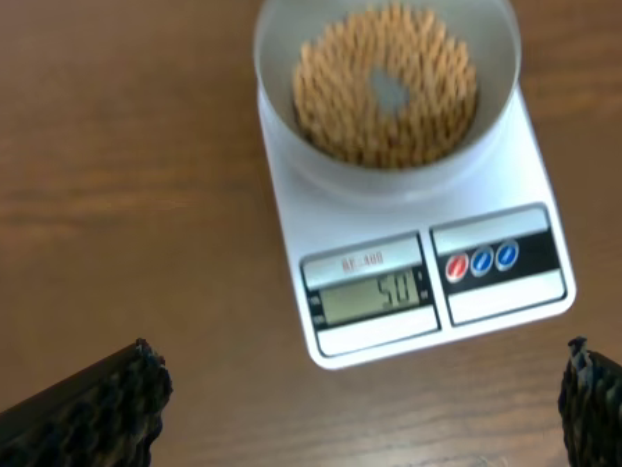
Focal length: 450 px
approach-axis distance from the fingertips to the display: 133 millimetres
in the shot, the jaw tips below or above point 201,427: Above
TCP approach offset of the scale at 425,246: 147 millimetres
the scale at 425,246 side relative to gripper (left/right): Right
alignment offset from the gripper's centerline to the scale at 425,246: 31 millimetres to the right, then 52 millimetres down
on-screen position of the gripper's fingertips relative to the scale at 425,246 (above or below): Below
